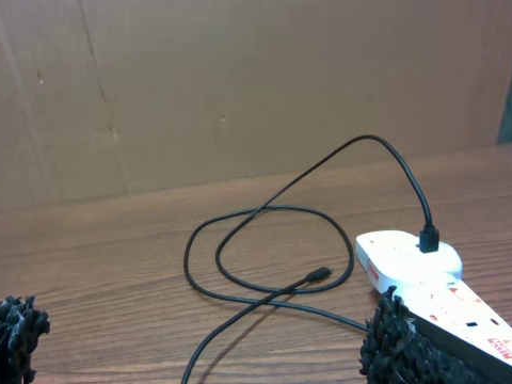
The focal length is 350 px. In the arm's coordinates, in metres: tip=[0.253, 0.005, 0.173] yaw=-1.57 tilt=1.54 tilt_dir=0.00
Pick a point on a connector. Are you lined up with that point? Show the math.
Connector: at (429, 236)
Spot straight below the gripper: below the image
Error right in the image ≈ 0.168 m
Error up in the image ≈ 0.168 m
Image right, in the arm's axes = (cos(yaw), sin(yaw)) = (cos(-1.57), sin(-1.57)) = (0.001, -1.000)
Image up, in the arm's axes = (-sin(yaw), cos(yaw)) = (1.000, 0.001)
Move = error right × image right + error up × image up = 0.168 × (0.001, -1.000) + 0.168 × (1.000, 0.001) = (0.168, -0.168) m
Goal = tip + move = (0.253, 0.005) + (0.168, -0.168) = (0.421, -0.163) m
Distance to move = √(0.168² + (-0.168)²) = 0.238 m
Lined up (within 0.02 m)? 0.238 ≥ 0.02, so no
